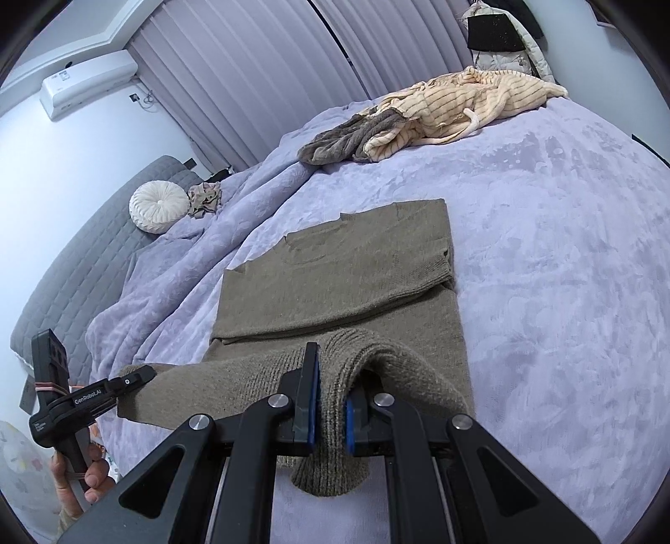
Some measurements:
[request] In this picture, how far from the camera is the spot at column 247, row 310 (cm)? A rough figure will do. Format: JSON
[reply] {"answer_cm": 43}
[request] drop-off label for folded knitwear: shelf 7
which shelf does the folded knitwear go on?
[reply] shelf 7
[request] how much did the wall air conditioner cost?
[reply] Can't tell its price from the photo.
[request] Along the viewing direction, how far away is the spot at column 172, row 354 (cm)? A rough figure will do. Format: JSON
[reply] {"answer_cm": 48}
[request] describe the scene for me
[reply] A bedroom with a large bed under a pale lavender cover, where a black two-jaw gripper is at a partly folded olive-brown knit garment. More clothes are heaped farther back on the bed, including a cream ribbed one, and a hand at the left holds another black handheld device. Behind are a grey quilted headboard, closed curtains and a wall-mounted air conditioner.
